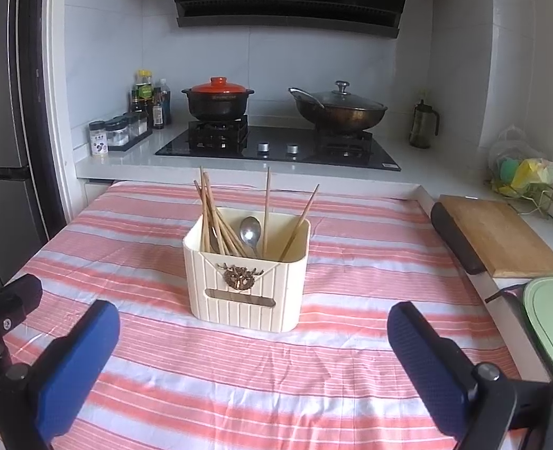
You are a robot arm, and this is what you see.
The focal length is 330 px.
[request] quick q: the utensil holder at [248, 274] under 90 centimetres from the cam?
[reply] Yes
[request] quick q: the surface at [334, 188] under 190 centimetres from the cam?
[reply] Yes
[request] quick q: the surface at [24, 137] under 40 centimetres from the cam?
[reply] No
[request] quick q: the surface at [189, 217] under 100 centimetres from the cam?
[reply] Yes
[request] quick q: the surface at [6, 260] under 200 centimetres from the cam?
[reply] Yes
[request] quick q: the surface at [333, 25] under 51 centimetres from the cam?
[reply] No
